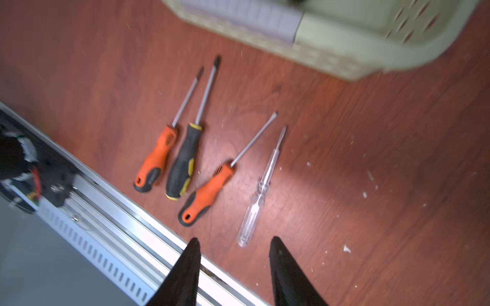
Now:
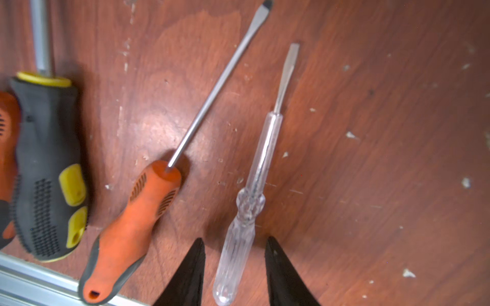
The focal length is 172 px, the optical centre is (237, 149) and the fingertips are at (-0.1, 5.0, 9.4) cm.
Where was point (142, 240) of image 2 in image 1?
[213, 196]
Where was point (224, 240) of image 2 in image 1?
[249, 203]
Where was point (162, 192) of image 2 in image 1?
[227, 174]
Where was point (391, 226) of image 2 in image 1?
[332, 214]
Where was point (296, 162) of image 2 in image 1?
[285, 173]
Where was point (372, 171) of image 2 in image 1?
[319, 182]
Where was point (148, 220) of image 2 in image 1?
[218, 186]
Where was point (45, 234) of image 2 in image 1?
[177, 184]
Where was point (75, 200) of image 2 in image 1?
[190, 173]
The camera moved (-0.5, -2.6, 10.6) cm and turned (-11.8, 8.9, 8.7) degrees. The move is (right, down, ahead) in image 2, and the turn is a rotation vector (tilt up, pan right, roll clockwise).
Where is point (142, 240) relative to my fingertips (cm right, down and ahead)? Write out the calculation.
Match in image 1: (213, 196)
Lens distortion: small
Without the rotation = (213, 196) rotated by (11.8, -8.9, -8.7) degrees = (191, 165)
Disparity in y = 165 - 240 = -75 px
Pixels from centre = 165 - 149 = 16 px
Depth = (focal length × move down - pixels from centre × move ahead) / disparity = (172 × (-2.6) - 16 × 10.6) / (-75) = (-447.2 - 169.6) / (-75) = -616.8 / (-75) = 8.2 cm
Right of the camera ≈ -4.5 cm
Down from the camera ≈ 4.1 cm
From the fingertips = (right, down, depth) - fingertips = (-4.5, 4.1, 8.2) - (-0.1, 5.0, 9.4) = (-4.4, -0.9, -1.2) cm
If I closed now, would that point be between the fingertips? maybe
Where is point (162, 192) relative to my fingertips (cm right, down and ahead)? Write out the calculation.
Match in image 1: (227, 174)
Lens distortion: small
Without the rotation = (227, 174) rotated by (11.8, -8.9, -8.7) degrees = (201, 142)
Disparity in y = 142 - 192 = -50 px
Pixels from centre = 142 - 149 = -7 px
Depth = (focal length × move down - pixels from centre × move ahead) / disparity = (172 × (-2.6) - (-7) × 10.6) / (-50) = (-447.2 - (-74.2)) / (-50) = -373 / (-50) = 7.5 cm
Right of the camera = (x - centre x) × depth / focal length = (162 - 237) × 7.5 / 172 = -3.3 cm
Down from the camera = (y - centre y) × depth / focal length = (192 - 149) × 7.5 / 172 = 1.9 cm
From the fingertips = (right, down, depth) - fingertips = (-3.3, 1.9, 7.5) - (-0.1, 5.0, 9.4) = (-3.2, -3.1, -1.9) cm
If I closed now, would that point be between the fingertips? no
